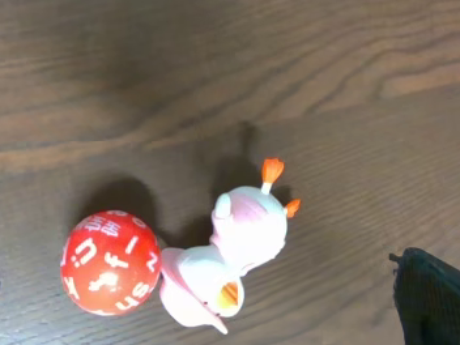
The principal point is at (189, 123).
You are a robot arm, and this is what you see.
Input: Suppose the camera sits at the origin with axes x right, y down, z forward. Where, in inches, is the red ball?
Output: -1.8, 3.2, 9.7
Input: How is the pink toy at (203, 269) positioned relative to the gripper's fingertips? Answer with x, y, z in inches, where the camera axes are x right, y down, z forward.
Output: 0.4, 2.4, 7.1
